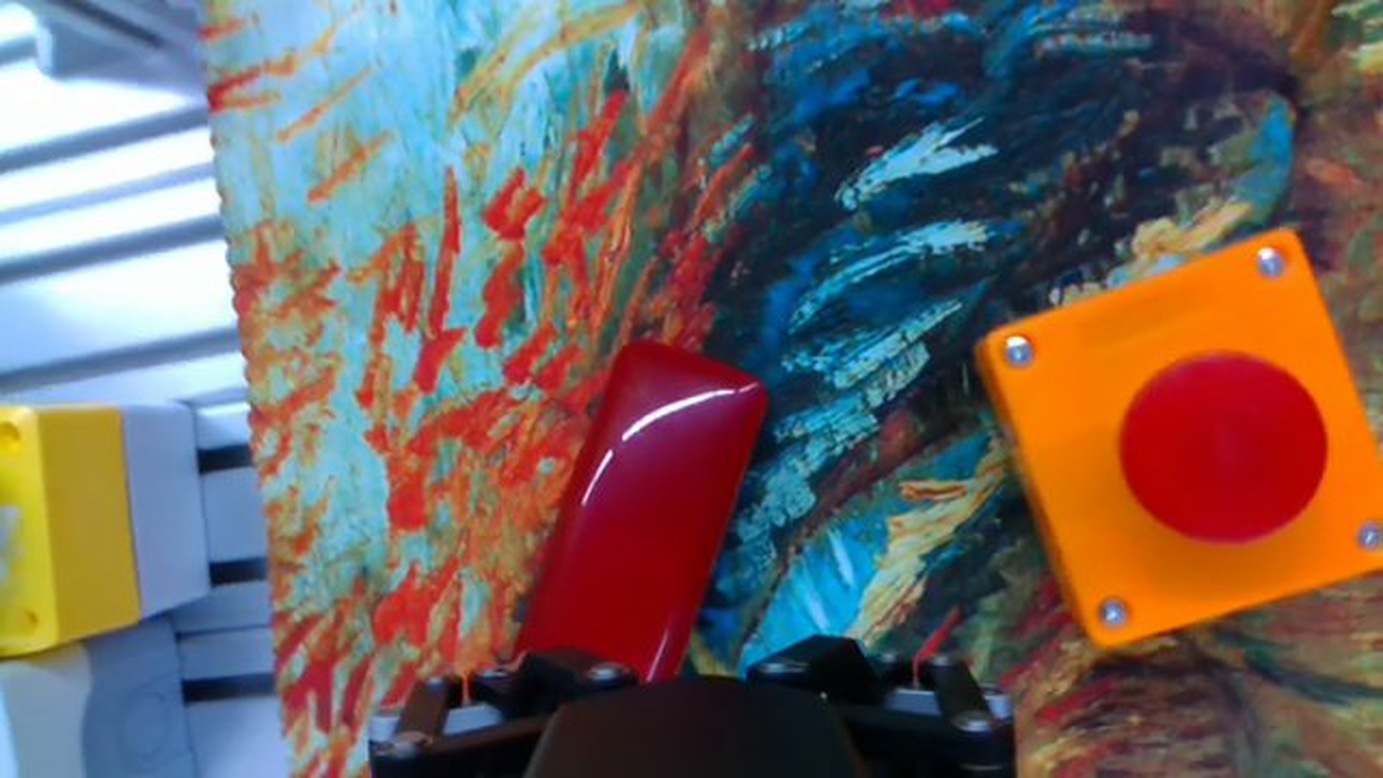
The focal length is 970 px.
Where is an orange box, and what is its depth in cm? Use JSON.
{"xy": [1206, 493], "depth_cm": 20.5}
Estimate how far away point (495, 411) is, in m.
0.32
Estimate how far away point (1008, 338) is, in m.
0.23
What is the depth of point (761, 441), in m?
0.31
